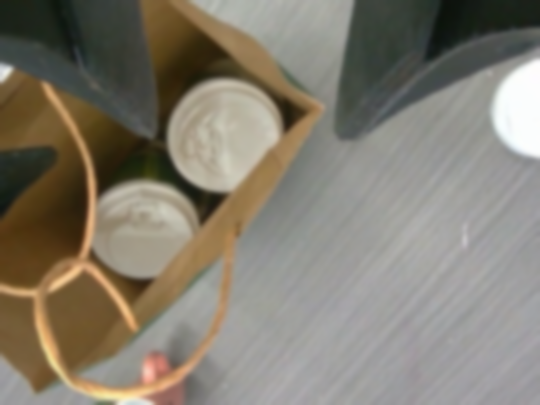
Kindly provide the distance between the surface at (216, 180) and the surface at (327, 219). Around 0.167m
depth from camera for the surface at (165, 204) Around 0.327m
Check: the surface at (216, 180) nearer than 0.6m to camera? Yes
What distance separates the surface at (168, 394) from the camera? Around 0.444m
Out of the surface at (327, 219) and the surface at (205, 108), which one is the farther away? The surface at (327, 219)
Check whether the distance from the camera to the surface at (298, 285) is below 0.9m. Yes
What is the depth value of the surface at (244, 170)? Around 0.332m
